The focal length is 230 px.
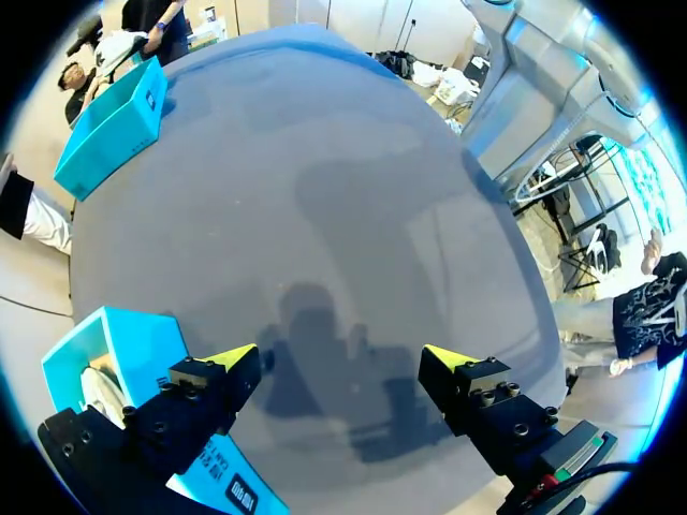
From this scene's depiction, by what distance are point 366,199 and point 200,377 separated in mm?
322

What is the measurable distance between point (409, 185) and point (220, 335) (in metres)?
0.37

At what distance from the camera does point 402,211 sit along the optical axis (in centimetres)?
34.0

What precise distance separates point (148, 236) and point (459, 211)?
0.54 metres

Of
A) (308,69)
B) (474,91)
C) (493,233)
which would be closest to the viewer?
(493,233)

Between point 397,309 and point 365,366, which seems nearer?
point 365,366

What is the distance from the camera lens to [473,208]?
0.36m

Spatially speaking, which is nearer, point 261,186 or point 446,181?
point 261,186

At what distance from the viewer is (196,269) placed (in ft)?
0.92

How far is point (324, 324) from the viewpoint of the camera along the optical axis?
0.28 meters

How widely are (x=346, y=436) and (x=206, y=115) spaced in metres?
0.65

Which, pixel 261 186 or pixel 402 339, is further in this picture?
pixel 261 186

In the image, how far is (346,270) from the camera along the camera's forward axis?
305 mm

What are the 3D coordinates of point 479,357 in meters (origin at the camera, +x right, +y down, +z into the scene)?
(0.221, 0.153, 0.293)

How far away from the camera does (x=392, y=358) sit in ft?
0.92

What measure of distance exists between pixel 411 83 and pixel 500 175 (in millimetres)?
1827

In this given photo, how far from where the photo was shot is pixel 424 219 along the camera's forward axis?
34.1cm

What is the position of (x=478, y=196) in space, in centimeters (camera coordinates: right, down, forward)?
(26.7, -12.8, 37.3)

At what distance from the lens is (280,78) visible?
1.357 feet

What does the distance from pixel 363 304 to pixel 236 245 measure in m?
0.19

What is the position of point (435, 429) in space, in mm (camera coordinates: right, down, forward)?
(143, 255, 255)

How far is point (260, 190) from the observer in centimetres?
32.2

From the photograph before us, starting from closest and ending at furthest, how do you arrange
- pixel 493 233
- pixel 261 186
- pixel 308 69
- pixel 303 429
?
pixel 303 429 < pixel 261 186 < pixel 493 233 < pixel 308 69
